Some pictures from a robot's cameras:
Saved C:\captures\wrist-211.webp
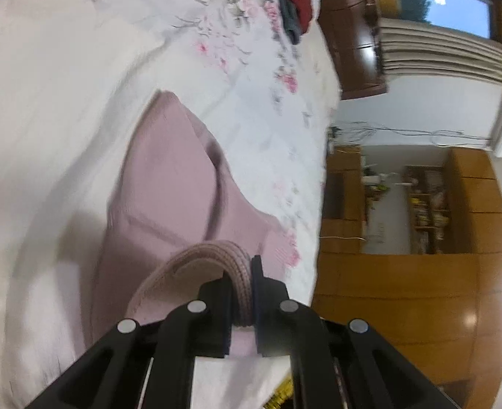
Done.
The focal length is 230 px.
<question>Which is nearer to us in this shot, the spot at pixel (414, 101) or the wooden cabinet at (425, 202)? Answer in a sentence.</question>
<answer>Between the spot at pixel (414, 101) and the wooden cabinet at (425, 202), the one more in the foreground is the spot at pixel (414, 101).</answer>
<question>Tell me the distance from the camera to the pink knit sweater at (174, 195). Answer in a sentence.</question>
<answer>The camera sees the pink knit sweater at (174, 195) at a depth of 0.26 metres.</answer>
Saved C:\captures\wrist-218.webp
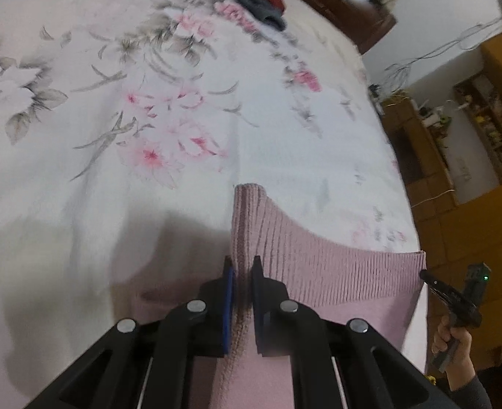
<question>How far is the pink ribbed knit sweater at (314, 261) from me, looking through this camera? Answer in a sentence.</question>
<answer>Along the camera's viewing axis, the pink ribbed knit sweater at (314, 261) is 0.24 metres out.</answer>
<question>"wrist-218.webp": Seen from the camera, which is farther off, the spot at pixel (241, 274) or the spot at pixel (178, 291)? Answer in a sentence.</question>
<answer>From the camera's viewpoint, the farther of the spot at pixel (241, 274) and the spot at pixel (178, 291) is the spot at pixel (178, 291).</answer>
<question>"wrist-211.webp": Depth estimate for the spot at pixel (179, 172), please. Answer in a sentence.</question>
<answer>The distance between the lens and the spot at pixel (179, 172) is 0.26 metres.</answer>
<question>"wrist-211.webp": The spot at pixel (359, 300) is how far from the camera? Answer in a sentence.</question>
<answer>The estimated depth of the spot at pixel (359, 300) from the camera is 1.52 metres.</answer>
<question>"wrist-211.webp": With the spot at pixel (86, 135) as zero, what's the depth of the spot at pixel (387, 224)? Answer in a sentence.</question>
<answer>Compared with the spot at pixel (86, 135), the spot at pixel (387, 224) is farther from the lens by 2.09 metres.</answer>
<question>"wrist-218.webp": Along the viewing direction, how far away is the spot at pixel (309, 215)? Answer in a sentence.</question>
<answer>The camera is separated from the spot at pixel (309, 215) by 0.32 metres.</answer>
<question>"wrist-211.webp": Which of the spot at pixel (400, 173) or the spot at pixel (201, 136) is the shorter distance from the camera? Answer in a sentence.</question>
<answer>In the comparison between the spot at pixel (400, 173) and the spot at pixel (201, 136), the closer to the camera is the spot at pixel (201, 136).</answer>
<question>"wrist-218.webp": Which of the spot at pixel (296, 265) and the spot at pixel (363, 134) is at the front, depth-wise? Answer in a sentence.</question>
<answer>Of the spot at pixel (296, 265) and the spot at pixel (363, 134), the one in front from the camera's view is the spot at pixel (296, 265).</answer>
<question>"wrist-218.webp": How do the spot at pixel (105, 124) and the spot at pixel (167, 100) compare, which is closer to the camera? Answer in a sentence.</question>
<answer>Of the spot at pixel (105, 124) and the spot at pixel (167, 100), the camera is closer to the spot at pixel (105, 124).</answer>
